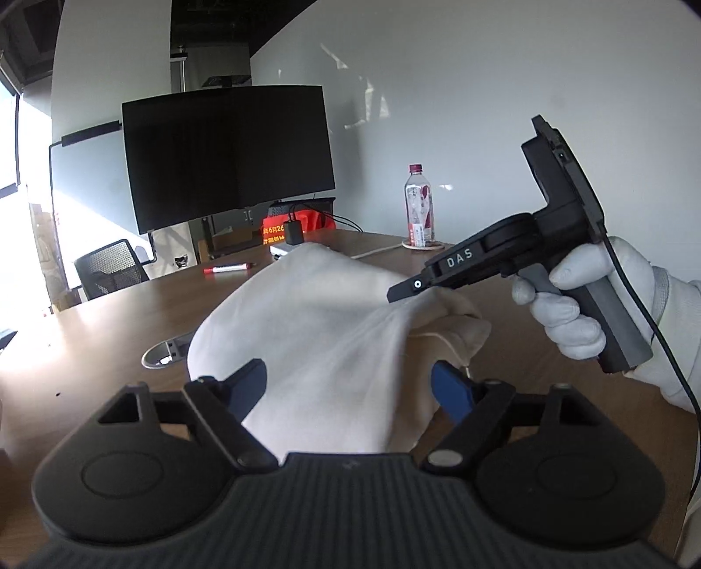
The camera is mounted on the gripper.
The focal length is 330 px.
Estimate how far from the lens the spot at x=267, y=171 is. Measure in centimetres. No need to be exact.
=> 182 centimetres
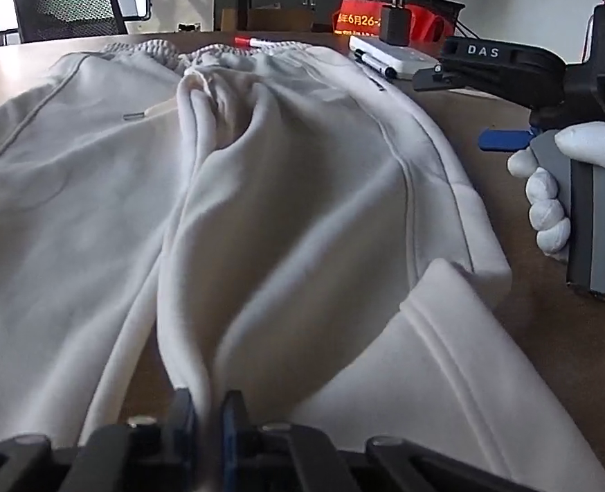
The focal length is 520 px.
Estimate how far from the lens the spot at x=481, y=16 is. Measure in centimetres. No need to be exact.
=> 244 centimetres
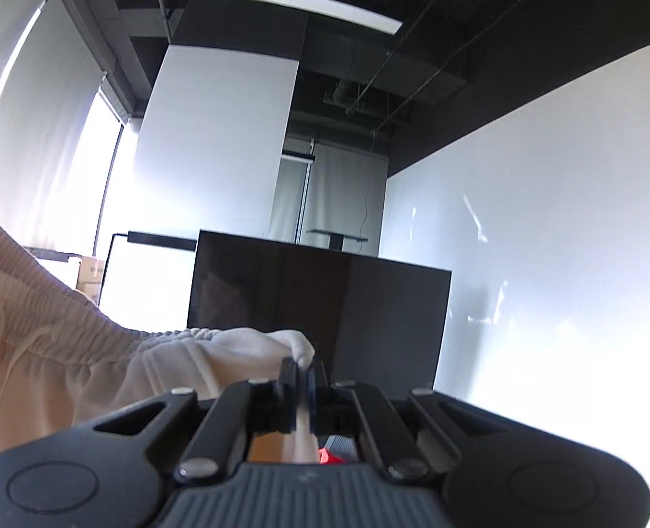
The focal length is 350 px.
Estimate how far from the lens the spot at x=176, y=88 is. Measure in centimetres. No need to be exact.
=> 181 centimetres
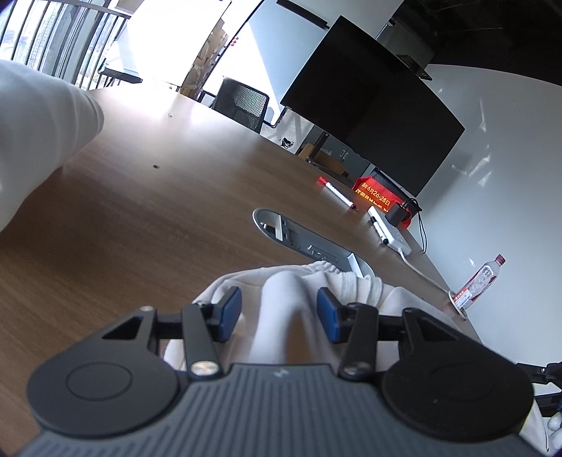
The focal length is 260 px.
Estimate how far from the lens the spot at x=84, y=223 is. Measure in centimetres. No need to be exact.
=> 21 centimetres
